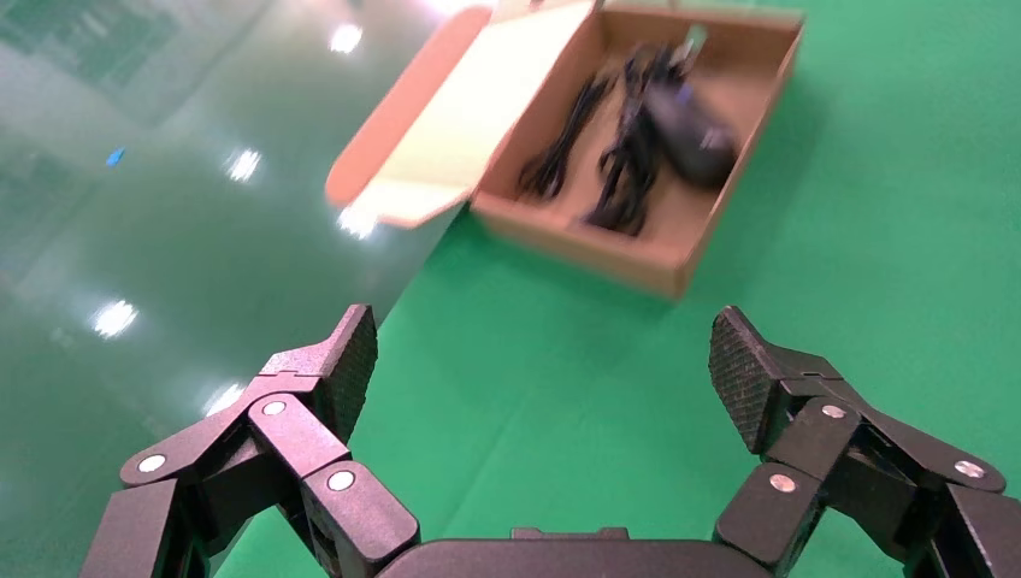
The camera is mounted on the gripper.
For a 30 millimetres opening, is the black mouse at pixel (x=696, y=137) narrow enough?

no

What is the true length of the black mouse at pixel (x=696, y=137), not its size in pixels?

about 9.8 centimetres

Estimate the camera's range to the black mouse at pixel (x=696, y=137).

about 39.4 centimetres

